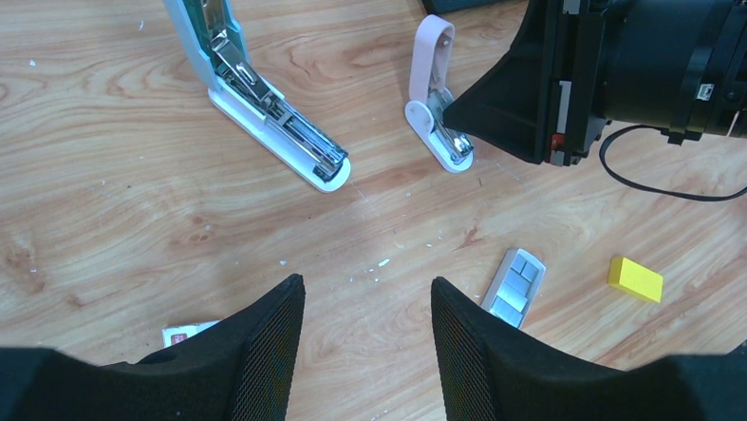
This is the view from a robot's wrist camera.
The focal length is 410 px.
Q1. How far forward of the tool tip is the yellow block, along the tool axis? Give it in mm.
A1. 117 mm

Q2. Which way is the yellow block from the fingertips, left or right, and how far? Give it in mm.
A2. right: 228 mm

